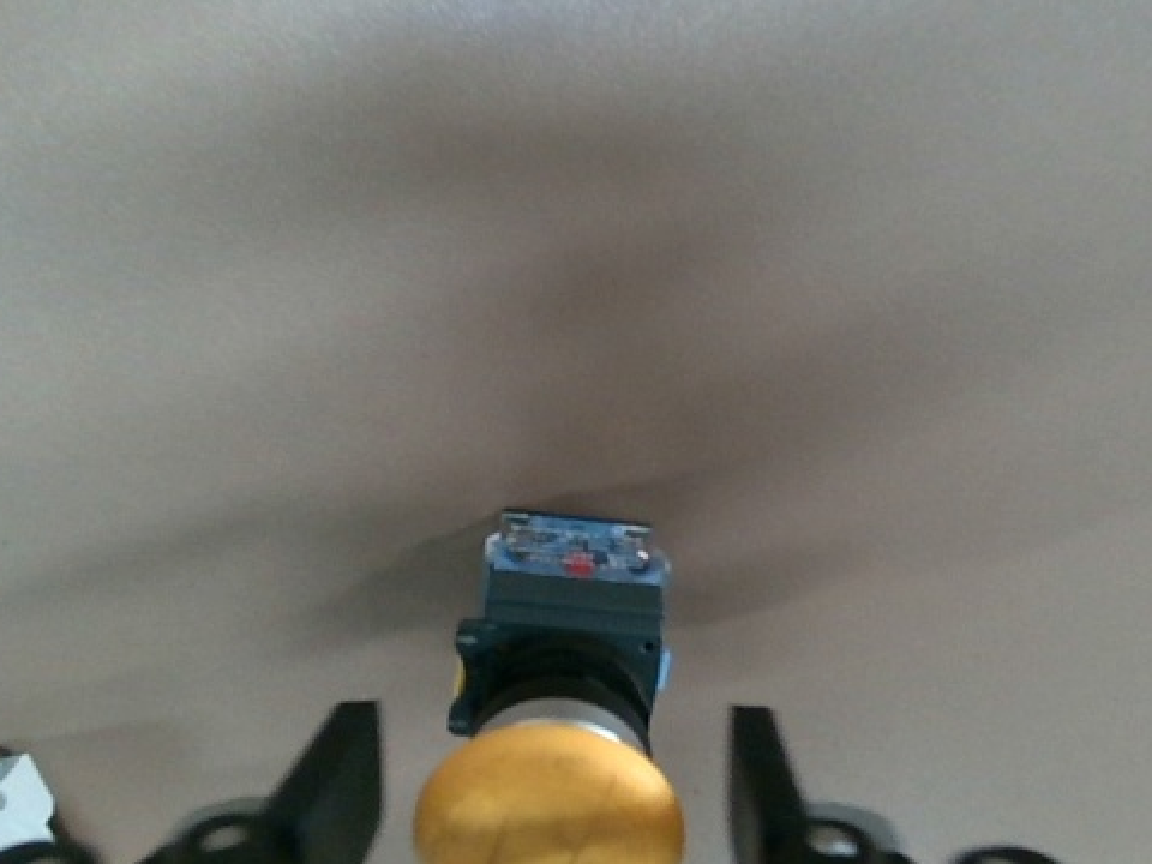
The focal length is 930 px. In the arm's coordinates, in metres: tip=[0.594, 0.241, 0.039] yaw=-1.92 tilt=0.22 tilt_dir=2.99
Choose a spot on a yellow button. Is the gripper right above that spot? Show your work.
Yellow button: pixel (550, 834)
Spot straight below the gripper: (561, 754)
Error right in the image ≈ 0.000 m
Error up in the image ≈ 0.016 m, ignoring height (the point only appears below the landing spot because of the viewpoint)
Image right, in the arm's axes = (cos(yaw), sin(yaw)) = (cos(-1.92), sin(-1.92)) = (-0.342, -0.940)
Image up, in the arm's axes = (-sin(yaw), cos(yaw)) = (0.940, -0.342)
Move = error right × image right + error up × image up = 0.000 × (-0.342, -0.940) + 0.016 × (0.940, -0.342) = (0.015, -0.005) m
New position = tip + move = (0.594, 0.241) + (0.015, -0.005) = (0.609, 0.236) m
Length of the move = √(0.015² + (-0.005)²) = 0.016 m
Lined up (within 0.02 m)? 0.016 < 0.02, so yes
